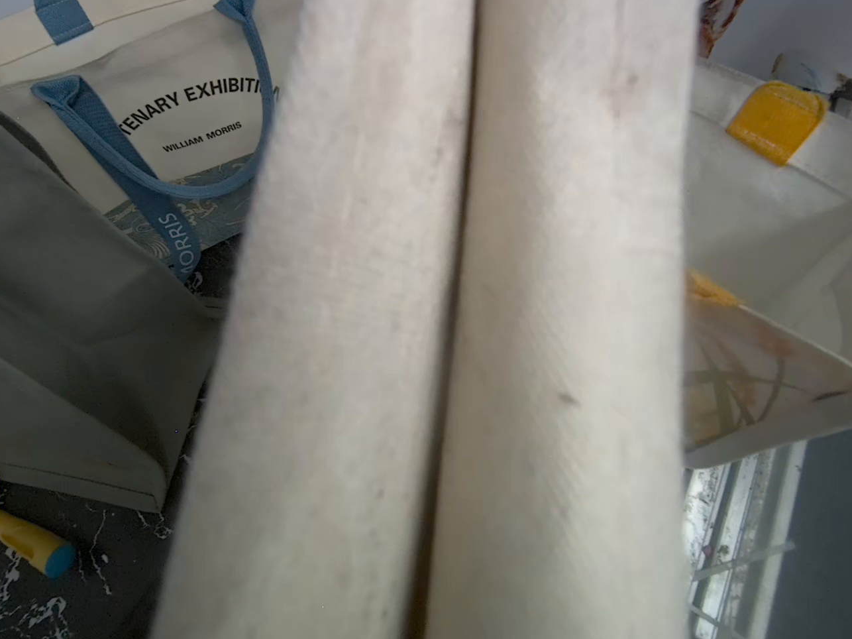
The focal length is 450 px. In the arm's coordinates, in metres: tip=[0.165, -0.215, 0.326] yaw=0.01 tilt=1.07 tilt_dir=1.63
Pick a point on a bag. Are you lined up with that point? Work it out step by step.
Bag: pixel (802, 191)
Spot straight below the gripper: (424, 589)
Gap right in the image ≈ 0.244 m
Gap up in the image ≈ 0.181 m
Image right, in the arm's axes = (cos(yaw), sin(yaw)) = (cos(0.01), sin(0.01)) = (1.000, 0.010)
Image up, in the arm's axes = (-sin(yaw), cos(yaw)) = (-0.010, 1.000)
Move = gap right · image right + gap up · image up = 0.244 · (1.000, 0.010) + 0.181 · (-0.010, 1.000) = (0.242, 0.183) m
Target = tip + move = (0.165, -0.215) + (0.242, 0.183) = (0.407, -0.032) m
Length of the move = √(0.242² + 0.183²) = 0.303 m
Lined up (within 0.02 m)? 0.303 ≥ 0.02, so no
